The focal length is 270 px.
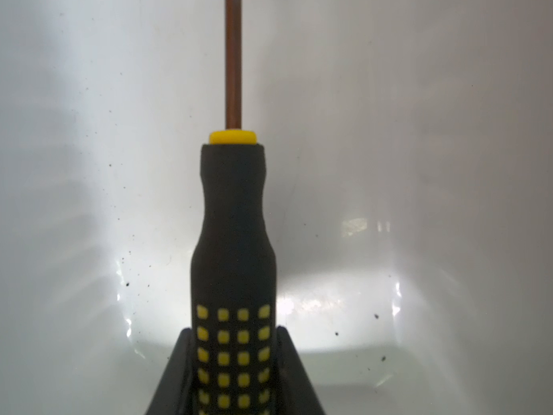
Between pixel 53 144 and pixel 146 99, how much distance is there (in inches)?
1.71

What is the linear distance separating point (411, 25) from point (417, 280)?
0.09m

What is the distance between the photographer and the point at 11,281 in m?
0.09

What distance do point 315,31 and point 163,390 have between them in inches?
4.58

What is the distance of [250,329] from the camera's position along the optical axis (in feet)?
0.24

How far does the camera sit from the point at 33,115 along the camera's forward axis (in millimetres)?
94

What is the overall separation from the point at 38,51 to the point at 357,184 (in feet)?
0.46

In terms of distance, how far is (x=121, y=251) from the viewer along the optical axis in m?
0.13

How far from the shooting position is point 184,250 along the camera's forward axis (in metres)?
0.13

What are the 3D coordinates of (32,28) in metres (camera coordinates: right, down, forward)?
(-0.097, -0.067, 0.092)

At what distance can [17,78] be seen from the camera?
0.09m

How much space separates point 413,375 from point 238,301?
101 mm

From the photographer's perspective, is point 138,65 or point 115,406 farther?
point 115,406

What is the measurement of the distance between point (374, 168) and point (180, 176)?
82 mm

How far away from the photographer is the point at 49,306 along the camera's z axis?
103 mm

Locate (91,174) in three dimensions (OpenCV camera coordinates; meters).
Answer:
(-0.088, -0.015, 0.116)

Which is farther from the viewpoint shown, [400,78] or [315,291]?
[315,291]

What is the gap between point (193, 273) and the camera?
7.7 cm

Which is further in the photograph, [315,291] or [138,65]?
[315,291]

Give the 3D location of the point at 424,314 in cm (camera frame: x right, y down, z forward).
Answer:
(6.1, 4.1, 12.4)

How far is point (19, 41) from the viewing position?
0.290 ft
